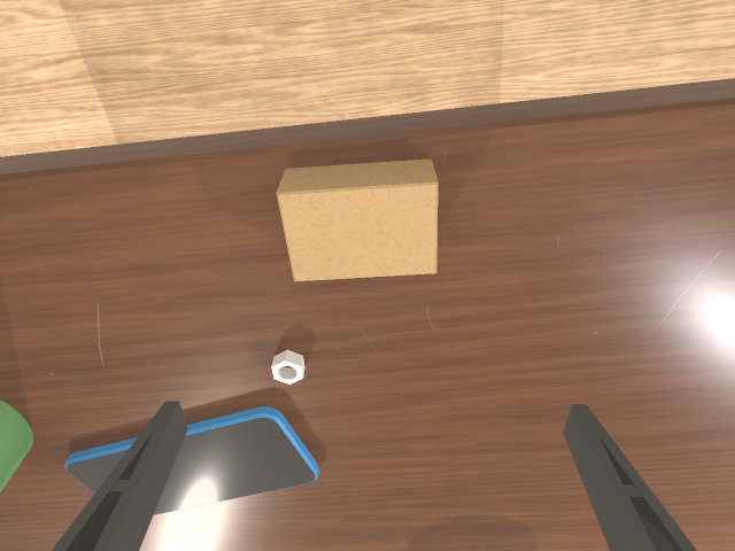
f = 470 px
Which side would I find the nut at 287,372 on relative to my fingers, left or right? Easy: left.
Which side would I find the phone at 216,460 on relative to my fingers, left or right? Easy: left.
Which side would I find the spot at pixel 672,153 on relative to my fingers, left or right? Easy: right.
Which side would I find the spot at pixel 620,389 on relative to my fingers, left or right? Easy: right.
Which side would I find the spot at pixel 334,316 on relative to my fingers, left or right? Easy: left.
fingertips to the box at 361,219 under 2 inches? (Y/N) N
